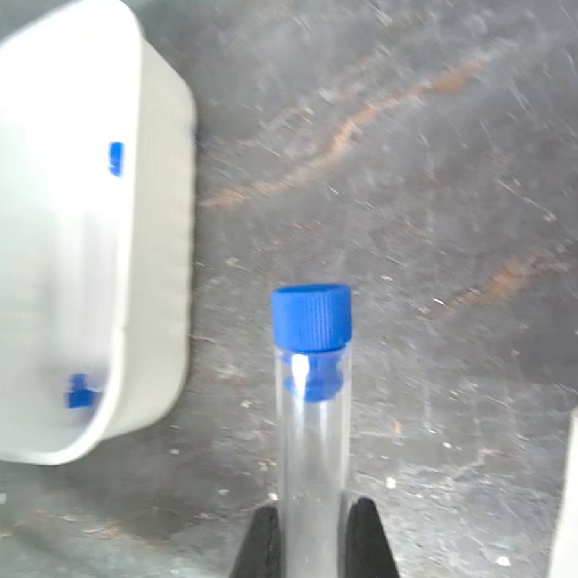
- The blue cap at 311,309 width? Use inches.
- My estimate is 0.6 inches.
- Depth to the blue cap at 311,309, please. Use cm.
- 8.4 centimetres from the camera.
